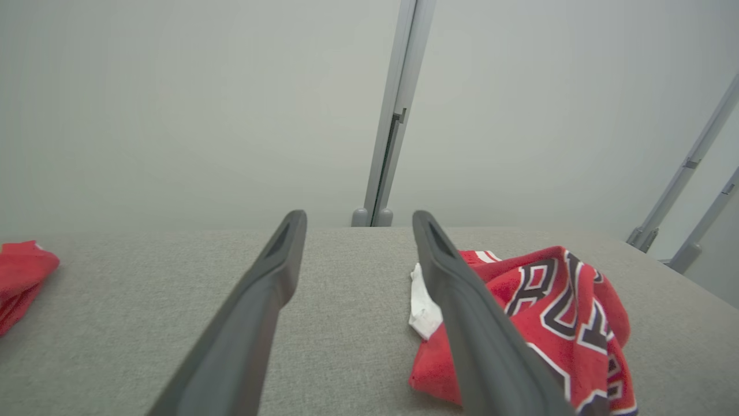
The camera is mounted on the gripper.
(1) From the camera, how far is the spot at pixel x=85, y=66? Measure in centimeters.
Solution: approximately 47.0 centimeters
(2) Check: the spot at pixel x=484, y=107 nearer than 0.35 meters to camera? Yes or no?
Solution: no
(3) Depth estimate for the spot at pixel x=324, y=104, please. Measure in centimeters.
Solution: approximately 59.5 centimeters
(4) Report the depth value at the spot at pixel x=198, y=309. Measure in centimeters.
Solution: approximately 25.1 centimeters
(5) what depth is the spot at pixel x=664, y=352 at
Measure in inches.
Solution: approximately 11.3 inches
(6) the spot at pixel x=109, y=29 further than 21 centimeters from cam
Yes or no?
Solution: yes
